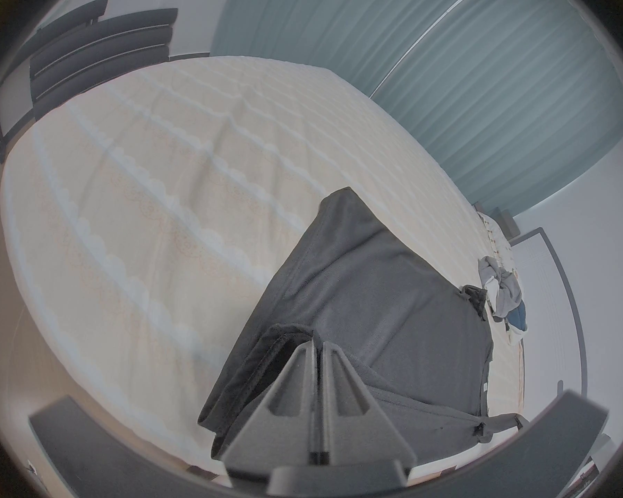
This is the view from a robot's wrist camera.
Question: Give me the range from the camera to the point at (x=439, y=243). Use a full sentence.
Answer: The point at (x=439, y=243) lies at roughly 0.376 m from the camera.

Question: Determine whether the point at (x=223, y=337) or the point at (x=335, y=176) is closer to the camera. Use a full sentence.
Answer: The point at (x=223, y=337) and the point at (x=335, y=176) differ in depth, and the closer of them is the point at (x=223, y=337).

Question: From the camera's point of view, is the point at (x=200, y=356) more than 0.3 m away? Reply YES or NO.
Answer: NO.

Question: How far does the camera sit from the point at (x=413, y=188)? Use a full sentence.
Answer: Along the camera's viewing axis, the point at (x=413, y=188) is 0.439 m out.

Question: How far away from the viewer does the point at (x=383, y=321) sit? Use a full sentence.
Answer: The distance from the camera to the point at (x=383, y=321) is 0.190 m.

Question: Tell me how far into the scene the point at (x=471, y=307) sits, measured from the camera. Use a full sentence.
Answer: In this image, the depth of the point at (x=471, y=307) is roughly 0.331 m.

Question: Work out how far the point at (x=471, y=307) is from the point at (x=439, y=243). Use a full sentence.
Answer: The straight-line distance between the point at (x=471, y=307) and the point at (x=439, y=243) is 0.181 m.

